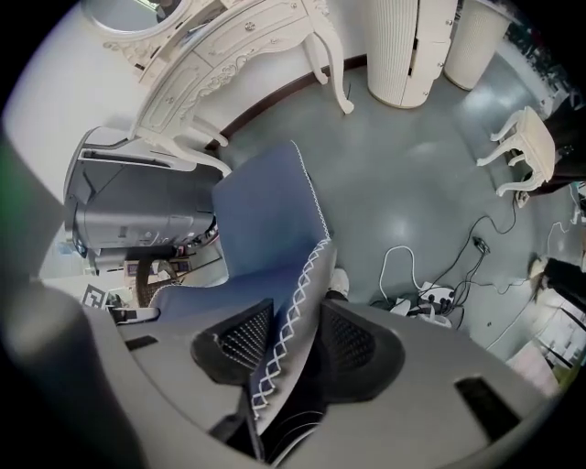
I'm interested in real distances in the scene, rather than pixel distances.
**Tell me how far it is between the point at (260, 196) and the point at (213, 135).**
101.1 centimeters

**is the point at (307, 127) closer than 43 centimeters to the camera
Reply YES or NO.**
NO

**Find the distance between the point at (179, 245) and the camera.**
96.4 centimeters

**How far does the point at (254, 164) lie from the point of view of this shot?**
41.6 centimeters

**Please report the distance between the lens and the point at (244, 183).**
43.0 centimeters

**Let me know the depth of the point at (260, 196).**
40.7 centimeters

